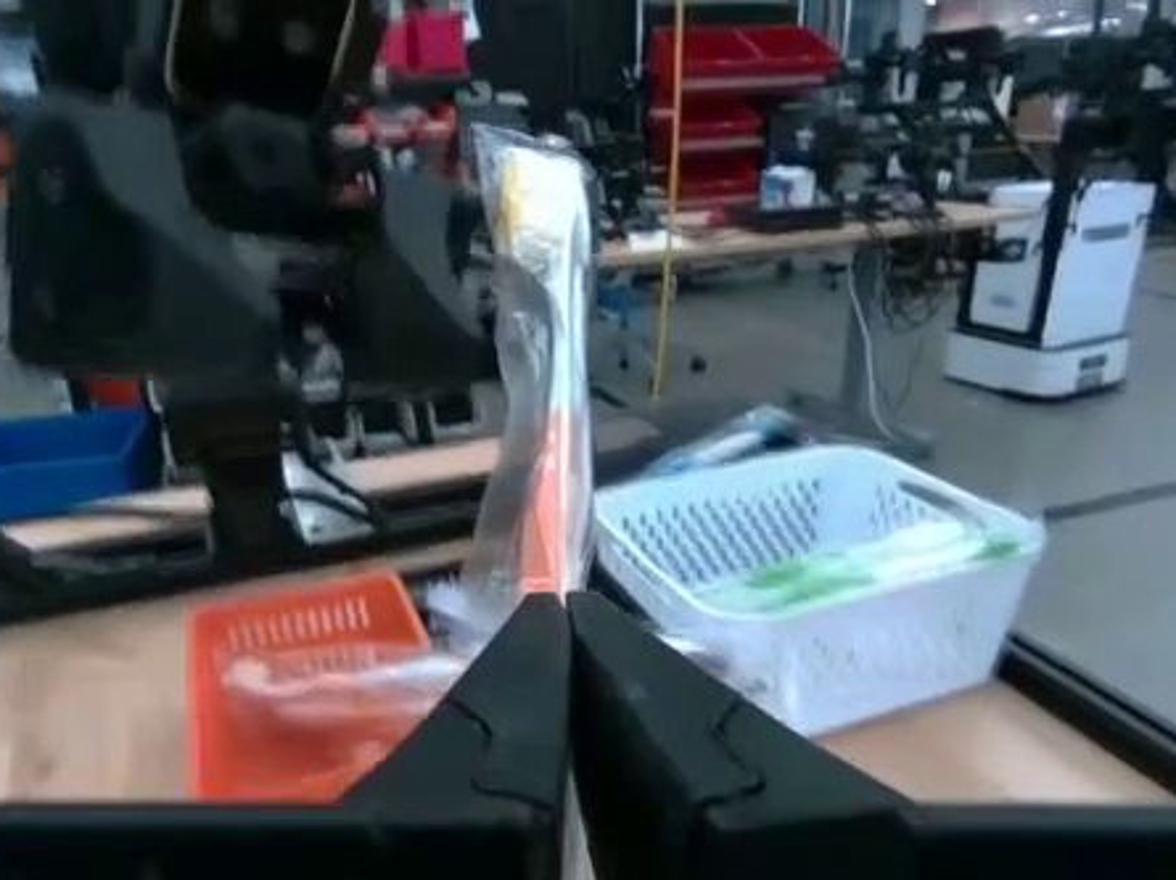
the white basket at (836, 661) depth (from camera) (centimetres): 38.9
the orange basket at (344, 622) z-depth (centimetres): 47.0
the white basket at (836, 661) span across (centimetres): 18.9
